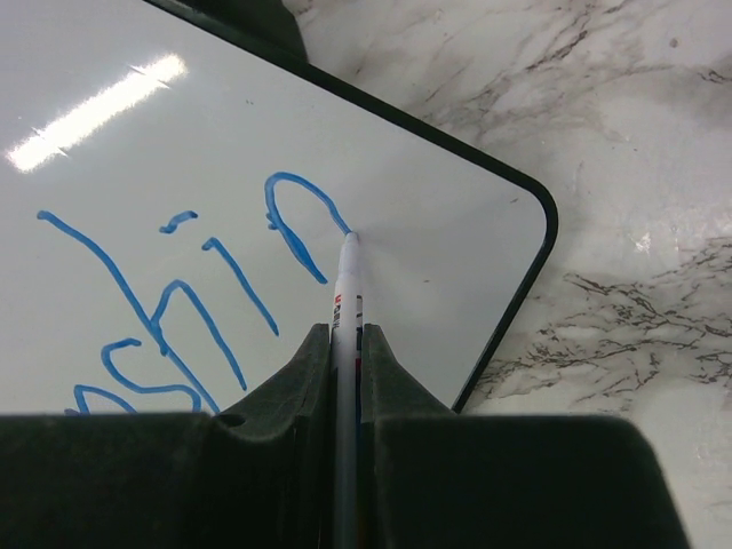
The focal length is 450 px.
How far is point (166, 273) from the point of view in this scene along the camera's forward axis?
17.4 centimetres

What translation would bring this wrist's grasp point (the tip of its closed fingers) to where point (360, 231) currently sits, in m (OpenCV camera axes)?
(0.003, -0.038, 0.034)

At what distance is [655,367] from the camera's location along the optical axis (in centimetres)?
20.2

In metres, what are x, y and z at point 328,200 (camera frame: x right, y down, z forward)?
(-0.016, -0.030, 0.176)

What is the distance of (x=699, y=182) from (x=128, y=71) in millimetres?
231

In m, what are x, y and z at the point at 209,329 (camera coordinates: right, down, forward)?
(-0.066, 0.022, 0.186)

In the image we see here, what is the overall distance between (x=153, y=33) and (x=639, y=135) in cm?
20.4

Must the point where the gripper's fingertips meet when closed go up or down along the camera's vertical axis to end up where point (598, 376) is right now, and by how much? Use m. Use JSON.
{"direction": "down", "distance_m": 0.028}

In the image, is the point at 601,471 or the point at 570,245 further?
the point at 570,245

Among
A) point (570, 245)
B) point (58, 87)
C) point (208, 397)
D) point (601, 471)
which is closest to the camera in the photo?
point (601, 471)

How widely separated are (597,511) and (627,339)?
20.6 cm

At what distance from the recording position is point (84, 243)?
0.165 meters

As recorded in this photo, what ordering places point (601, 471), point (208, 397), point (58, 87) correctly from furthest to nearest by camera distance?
point (208, 397) > point (58, 87) > point (601, 471)

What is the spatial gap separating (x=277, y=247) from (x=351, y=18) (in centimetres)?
18.1

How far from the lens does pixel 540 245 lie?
0.199 meters

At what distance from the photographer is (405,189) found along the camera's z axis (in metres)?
0.180

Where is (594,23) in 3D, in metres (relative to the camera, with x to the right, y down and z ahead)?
(0.108, -0.122, 0.213)

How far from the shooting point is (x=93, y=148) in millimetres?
155

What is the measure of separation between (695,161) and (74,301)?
26.4cm

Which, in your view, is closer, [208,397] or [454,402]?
[208,397]

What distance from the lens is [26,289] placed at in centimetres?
16.6

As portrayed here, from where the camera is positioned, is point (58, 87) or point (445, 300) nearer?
point (58, 87)

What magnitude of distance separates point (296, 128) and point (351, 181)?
1.11 inches

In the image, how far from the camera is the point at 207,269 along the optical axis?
0.581 ft

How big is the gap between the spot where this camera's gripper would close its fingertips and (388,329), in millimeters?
54

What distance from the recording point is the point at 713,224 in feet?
0.627

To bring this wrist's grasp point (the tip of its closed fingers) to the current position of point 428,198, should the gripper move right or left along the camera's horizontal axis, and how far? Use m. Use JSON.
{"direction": "right", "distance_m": 0.030}
